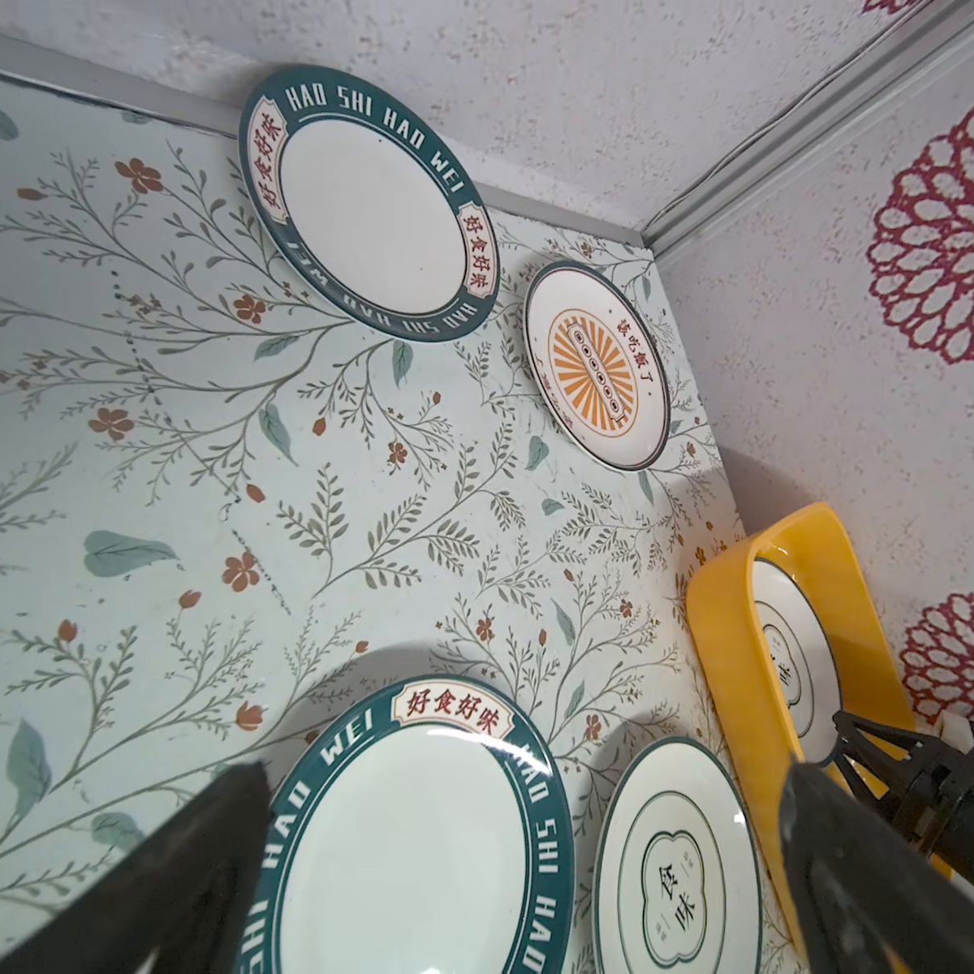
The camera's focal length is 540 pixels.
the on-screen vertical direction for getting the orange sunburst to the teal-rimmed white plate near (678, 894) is down
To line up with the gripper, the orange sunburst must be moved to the left in this image.
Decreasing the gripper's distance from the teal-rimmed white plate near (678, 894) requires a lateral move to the right.
